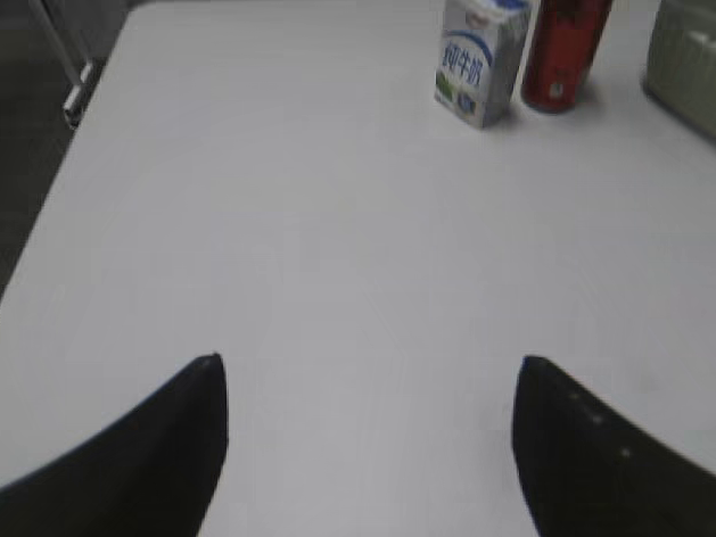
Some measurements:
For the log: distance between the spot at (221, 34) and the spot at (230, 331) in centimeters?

35.6

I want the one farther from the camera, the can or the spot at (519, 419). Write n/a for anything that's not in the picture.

can

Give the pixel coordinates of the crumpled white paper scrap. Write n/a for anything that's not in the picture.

n/a

